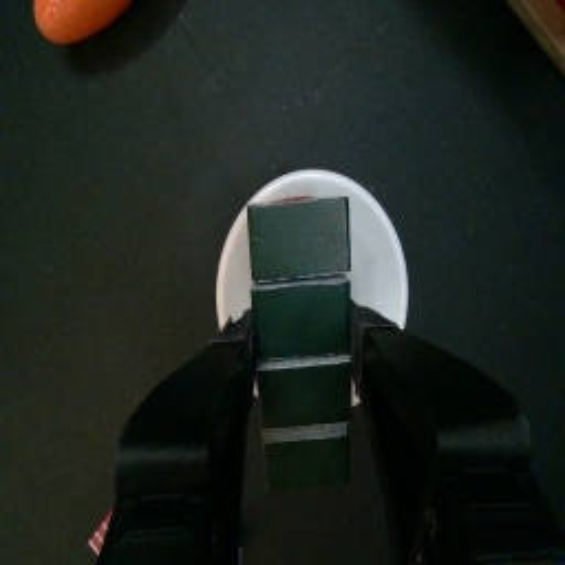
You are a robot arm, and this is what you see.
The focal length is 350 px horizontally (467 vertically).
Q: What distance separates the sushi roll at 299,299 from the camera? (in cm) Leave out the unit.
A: 11.2
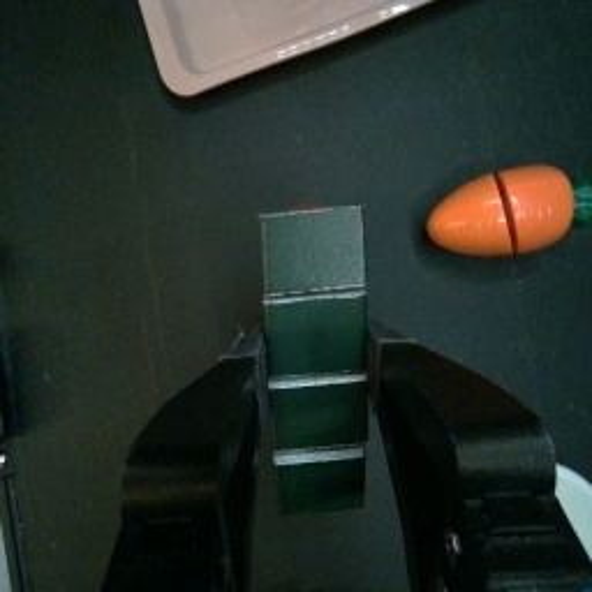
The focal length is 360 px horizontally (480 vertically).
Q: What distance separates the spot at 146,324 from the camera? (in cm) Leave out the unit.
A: 21.8
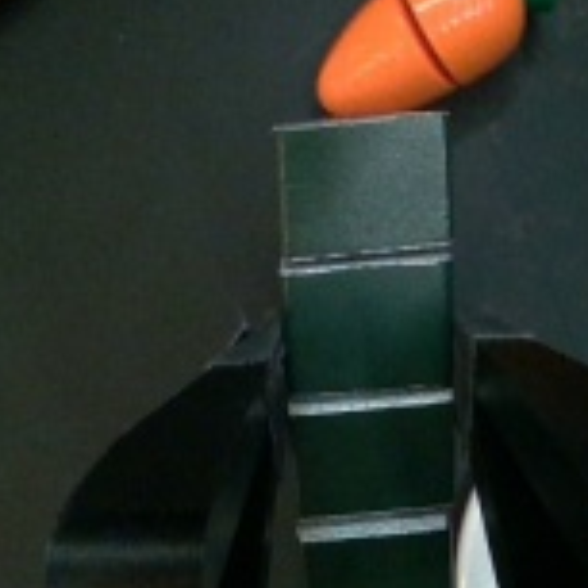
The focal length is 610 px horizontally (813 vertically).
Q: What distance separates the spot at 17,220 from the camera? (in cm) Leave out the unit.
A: 24.4
